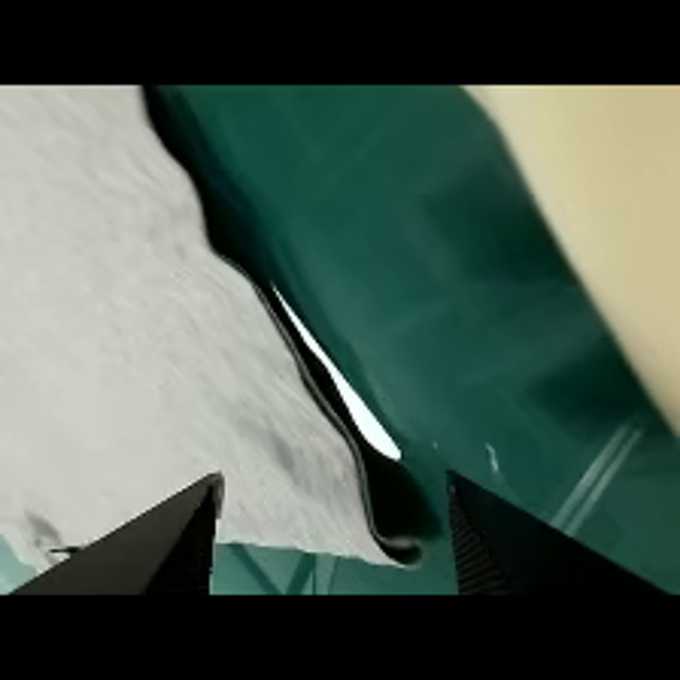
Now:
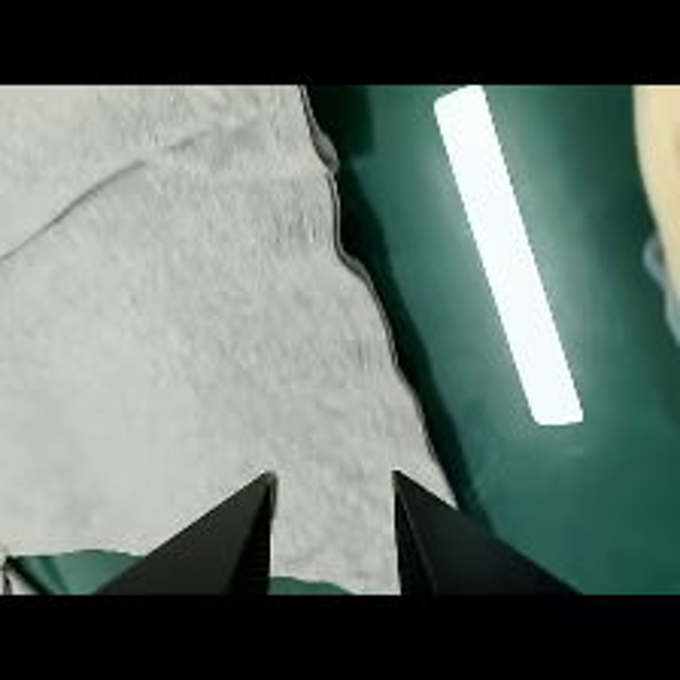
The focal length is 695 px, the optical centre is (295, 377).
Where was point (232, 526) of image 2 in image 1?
on the gripper
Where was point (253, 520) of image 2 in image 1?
on the gripper
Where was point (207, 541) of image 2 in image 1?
on the gripper
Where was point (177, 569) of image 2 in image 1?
on the gripper
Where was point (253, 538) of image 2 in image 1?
on the gripper
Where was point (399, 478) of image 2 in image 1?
on the gripper
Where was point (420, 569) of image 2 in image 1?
on the gripper
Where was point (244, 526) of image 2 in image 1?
on the gripper
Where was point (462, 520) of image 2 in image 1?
on the gripper
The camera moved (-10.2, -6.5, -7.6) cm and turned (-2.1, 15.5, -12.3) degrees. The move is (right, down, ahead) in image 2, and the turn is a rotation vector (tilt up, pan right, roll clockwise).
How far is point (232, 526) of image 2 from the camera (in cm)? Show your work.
In image 1: it moves with the camera, so can't triangulate
Depth ≈ 15.8 cm
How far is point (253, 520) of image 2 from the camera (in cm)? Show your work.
In image 1: it moves with the camera, so can't triangulate
Depth ≈ 16.7 cm
